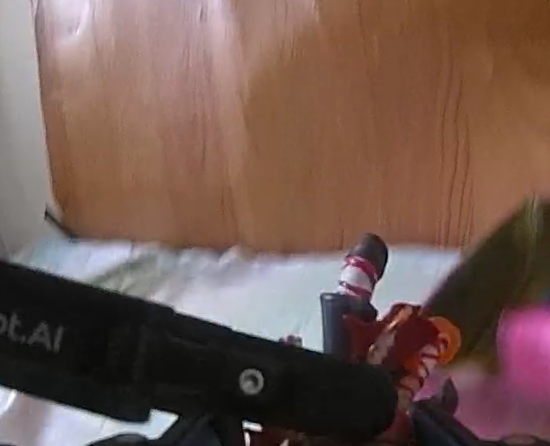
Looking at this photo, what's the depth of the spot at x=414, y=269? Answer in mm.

It's 517 millimetres away.

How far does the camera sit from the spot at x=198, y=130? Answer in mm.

663 millimetres or so.

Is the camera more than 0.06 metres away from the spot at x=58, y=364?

yes

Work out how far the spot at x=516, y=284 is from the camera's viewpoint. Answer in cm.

I'd say 40.3 centimetres.

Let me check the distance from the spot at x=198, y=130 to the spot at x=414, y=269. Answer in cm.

It's about 29.7 centimetres.

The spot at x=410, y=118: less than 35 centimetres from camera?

no

